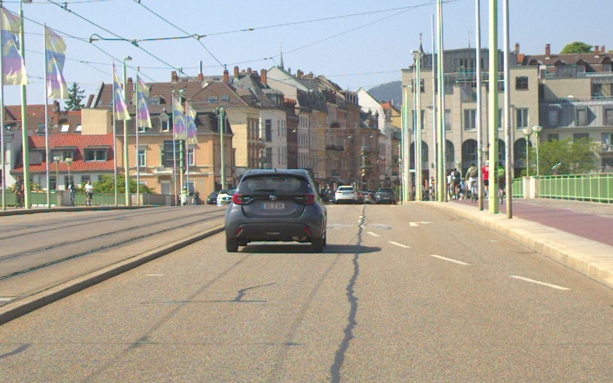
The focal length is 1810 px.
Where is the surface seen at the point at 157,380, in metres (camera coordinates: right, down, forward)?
(-1.06, 1.33, 12.82)

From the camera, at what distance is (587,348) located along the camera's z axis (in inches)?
600

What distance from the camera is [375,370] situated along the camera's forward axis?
13613 millimetres

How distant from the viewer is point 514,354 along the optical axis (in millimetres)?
14757

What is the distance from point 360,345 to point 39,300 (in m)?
4.50

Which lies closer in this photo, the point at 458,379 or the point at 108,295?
the point at 458,379

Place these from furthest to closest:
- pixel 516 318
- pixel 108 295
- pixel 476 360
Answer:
1. pixel 108 295
2. pixel 516 318
3. pixel 476 360

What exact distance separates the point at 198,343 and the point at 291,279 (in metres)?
8.70

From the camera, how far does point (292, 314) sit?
726 inches

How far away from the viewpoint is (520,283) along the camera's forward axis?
23.6 metres

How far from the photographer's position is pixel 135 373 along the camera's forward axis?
13.4m

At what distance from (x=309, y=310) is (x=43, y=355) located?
4798 millimetres

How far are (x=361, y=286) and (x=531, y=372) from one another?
31.4 feet

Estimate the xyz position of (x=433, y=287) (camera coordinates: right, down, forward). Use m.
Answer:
(1.59, 1.19, 22.78)

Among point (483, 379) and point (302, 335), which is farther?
point (302, 335)

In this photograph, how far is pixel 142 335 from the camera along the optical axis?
53.0 ft

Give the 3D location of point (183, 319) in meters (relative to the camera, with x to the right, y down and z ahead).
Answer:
(-1.22, 1.26, 17.92)

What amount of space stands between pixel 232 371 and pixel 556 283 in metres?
10.8

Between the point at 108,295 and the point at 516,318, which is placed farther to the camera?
the point at 108,295

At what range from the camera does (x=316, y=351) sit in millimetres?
15080

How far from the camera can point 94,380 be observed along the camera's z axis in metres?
12.8

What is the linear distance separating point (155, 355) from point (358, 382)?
240 centimetres

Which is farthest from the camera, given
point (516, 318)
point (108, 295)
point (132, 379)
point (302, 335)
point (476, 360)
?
point (108, 295)
